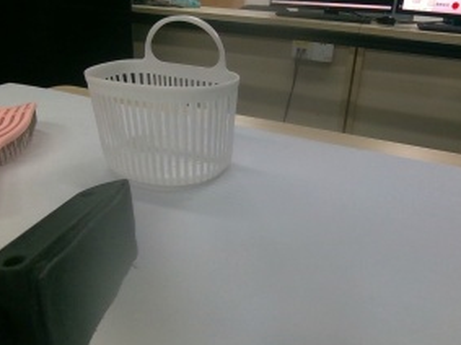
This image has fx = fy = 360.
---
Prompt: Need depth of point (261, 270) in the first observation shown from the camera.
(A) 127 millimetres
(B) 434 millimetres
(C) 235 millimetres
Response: (C)

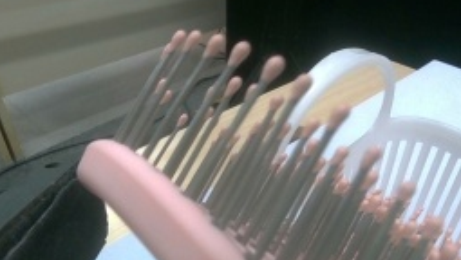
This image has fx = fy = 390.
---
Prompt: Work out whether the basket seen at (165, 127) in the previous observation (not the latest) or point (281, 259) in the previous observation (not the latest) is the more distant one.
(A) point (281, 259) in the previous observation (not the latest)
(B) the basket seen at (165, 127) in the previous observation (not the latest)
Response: (B)

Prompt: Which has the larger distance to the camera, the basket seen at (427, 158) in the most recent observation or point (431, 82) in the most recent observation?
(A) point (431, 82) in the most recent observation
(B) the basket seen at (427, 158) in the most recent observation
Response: (A)

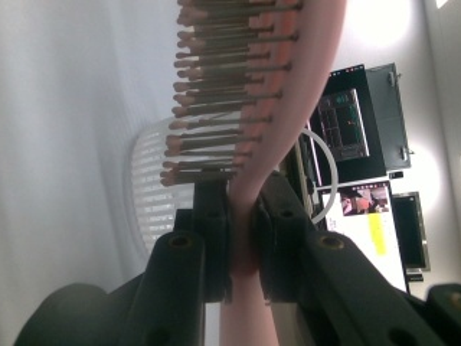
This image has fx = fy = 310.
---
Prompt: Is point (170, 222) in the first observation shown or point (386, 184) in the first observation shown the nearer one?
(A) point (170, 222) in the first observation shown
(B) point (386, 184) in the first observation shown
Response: (A)

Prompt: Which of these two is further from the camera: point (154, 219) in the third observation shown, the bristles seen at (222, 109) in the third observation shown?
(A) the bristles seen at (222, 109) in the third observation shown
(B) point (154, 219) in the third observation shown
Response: (B)

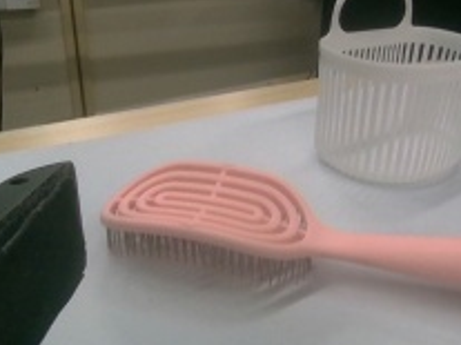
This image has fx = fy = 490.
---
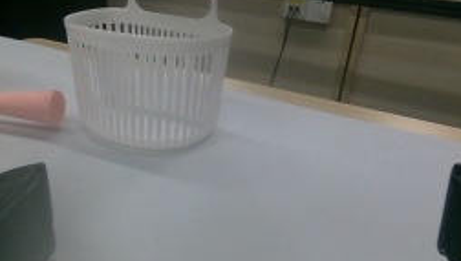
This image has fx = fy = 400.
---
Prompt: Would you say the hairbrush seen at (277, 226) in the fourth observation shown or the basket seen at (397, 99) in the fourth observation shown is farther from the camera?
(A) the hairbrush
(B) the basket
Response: (B)

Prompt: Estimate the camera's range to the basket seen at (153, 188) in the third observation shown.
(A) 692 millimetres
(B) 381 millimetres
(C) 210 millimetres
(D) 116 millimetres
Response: (C)

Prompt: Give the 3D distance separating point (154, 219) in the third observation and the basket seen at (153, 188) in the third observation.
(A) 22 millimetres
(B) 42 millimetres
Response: (A)

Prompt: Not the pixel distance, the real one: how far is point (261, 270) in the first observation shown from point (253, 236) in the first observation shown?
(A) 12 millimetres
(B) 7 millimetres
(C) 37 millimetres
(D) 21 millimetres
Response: (C)

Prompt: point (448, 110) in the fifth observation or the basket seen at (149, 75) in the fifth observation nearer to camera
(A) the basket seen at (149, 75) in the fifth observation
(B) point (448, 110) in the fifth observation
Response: (A)

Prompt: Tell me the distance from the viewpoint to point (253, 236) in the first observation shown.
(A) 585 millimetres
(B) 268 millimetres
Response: (B)

